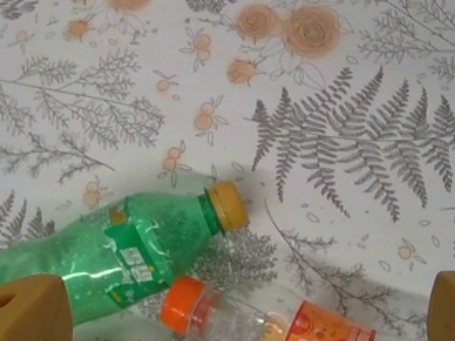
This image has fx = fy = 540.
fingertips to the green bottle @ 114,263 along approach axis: 16 cm
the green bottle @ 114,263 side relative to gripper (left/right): left
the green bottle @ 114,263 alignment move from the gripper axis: left by 7 cm and down by 14 cm
